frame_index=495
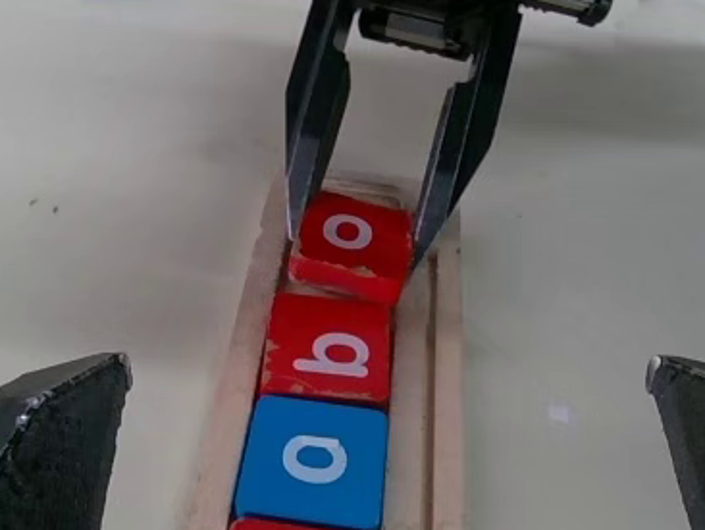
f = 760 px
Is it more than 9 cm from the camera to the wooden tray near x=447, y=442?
yes

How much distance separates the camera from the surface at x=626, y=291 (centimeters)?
around 23.1 cm

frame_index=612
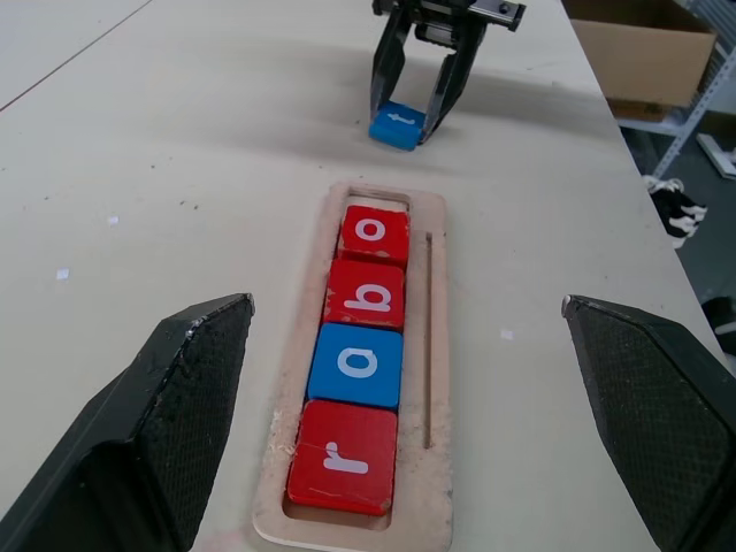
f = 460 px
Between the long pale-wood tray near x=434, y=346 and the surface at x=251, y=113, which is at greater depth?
the surface at x=251, y=113

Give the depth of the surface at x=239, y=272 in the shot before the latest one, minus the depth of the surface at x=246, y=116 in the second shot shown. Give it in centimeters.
-5.9 cm

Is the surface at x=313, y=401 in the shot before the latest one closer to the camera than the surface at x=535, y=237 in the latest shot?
yes

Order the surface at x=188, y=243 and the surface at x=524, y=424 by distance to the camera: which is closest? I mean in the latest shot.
the surface at x=524, y=424

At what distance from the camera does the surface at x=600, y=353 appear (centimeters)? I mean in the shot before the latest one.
around 21.1 cm

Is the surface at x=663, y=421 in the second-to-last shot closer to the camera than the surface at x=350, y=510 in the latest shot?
yes

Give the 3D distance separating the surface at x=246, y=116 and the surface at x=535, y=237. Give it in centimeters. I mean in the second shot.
around 17.9 cm

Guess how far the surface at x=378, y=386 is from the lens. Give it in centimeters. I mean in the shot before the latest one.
around 18.2 cm

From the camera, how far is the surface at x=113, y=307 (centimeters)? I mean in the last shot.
around 17.1 cm

